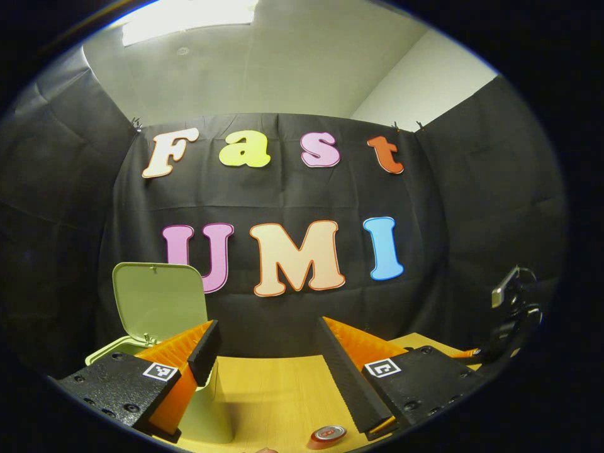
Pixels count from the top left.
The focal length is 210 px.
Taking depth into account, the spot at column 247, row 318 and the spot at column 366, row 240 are 56.3 cm apart.
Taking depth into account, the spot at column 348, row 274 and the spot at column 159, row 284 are 63.3 cm apart.
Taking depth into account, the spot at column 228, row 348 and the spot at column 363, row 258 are 66.7 cm apart.
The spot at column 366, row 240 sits 77.4 cm from the camera.
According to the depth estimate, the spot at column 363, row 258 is 75.5 cm from the camera.
